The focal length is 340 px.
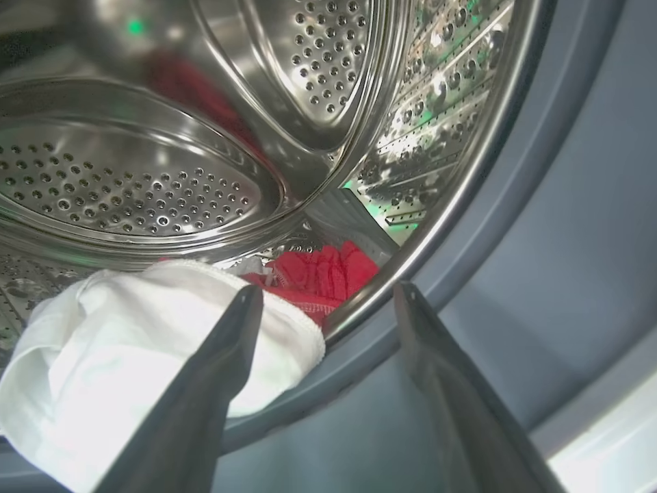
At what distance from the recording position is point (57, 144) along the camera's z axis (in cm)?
32.7

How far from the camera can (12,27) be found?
0.257m

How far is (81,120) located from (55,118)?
0.021m

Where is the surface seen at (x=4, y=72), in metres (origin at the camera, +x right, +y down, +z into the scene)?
(-0.278, -0.151, 0.277)

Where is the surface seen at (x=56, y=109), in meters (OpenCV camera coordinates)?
(-0.260, -0.131, 0.314)

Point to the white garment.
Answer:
(116, 342)

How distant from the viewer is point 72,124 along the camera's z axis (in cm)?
32.5

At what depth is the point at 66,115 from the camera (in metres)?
0.320

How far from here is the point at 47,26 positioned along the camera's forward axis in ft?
0.879

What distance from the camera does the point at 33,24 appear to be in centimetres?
26.3

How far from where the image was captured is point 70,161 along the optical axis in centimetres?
33.8

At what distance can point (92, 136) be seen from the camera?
337 mm

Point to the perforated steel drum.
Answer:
(116, 185)
